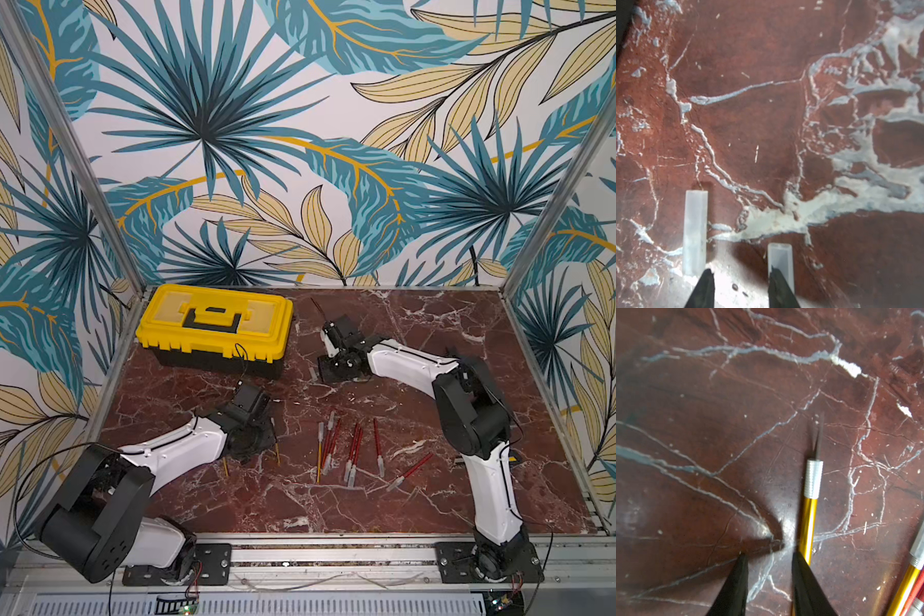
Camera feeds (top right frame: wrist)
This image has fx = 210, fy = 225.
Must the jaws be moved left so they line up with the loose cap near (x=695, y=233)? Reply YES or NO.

YES

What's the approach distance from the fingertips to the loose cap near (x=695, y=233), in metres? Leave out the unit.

0.018

